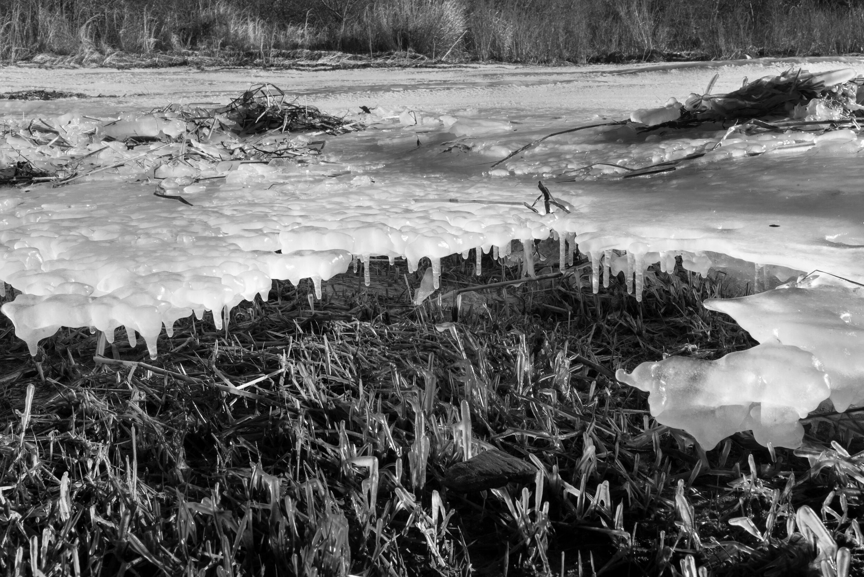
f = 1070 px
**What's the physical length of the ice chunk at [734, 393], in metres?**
0.39

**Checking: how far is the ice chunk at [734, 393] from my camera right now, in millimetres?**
1978

